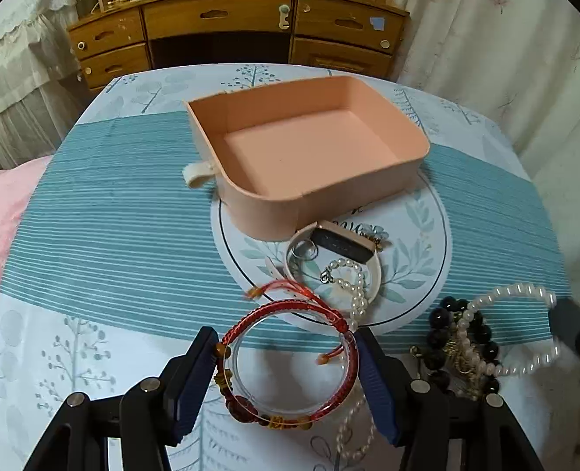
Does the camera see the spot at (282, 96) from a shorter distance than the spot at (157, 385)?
No
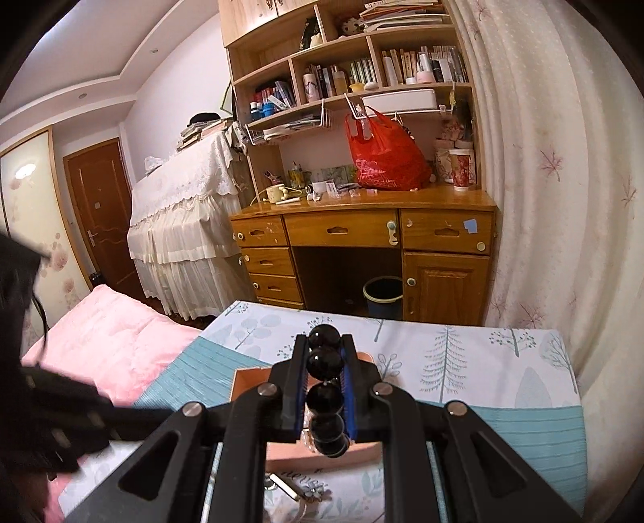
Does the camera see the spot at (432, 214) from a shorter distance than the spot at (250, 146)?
Yes
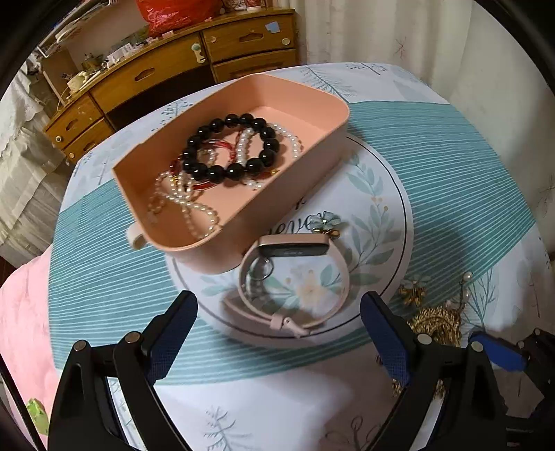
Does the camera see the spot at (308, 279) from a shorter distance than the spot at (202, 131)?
Yes
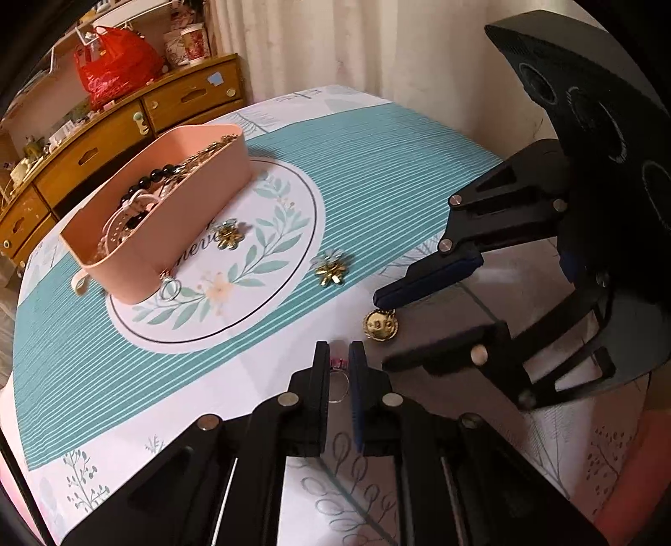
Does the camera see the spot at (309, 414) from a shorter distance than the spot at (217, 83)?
Yes
